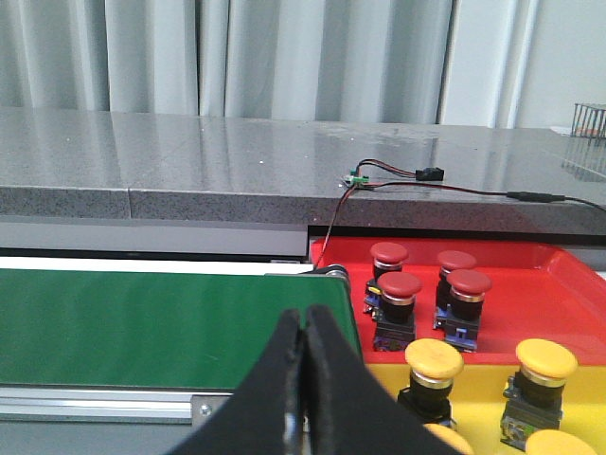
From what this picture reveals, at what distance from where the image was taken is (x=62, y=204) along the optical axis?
59.3 cm

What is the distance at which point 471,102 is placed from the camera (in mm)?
1141

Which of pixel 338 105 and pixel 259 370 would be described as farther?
pixel 338 105

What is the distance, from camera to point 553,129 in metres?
1.132

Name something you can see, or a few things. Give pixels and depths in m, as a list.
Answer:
- green conveyor belt (162,327): 0.354 m
- red tray (531,301): 0.532 m
- yellow tray (478,391): 0.382 m

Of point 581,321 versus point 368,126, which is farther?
point 368,126

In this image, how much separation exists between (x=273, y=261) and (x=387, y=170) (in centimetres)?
21.2

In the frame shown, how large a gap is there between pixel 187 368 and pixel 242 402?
0.255 metres

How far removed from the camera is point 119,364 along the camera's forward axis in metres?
0.311

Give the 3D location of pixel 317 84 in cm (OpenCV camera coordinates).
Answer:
(2.6, -31.0, 108.6)

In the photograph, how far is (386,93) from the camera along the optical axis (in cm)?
113.4

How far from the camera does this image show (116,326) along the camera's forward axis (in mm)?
353

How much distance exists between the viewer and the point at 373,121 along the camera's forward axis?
3.754 feet

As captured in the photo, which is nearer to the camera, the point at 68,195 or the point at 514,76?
the point at 68,195

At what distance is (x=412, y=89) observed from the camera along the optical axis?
115.0 cm

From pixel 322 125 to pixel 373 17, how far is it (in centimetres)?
27.0

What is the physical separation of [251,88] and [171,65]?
0.183m

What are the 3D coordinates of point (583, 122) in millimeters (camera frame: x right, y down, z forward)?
(622, -212, 1049)
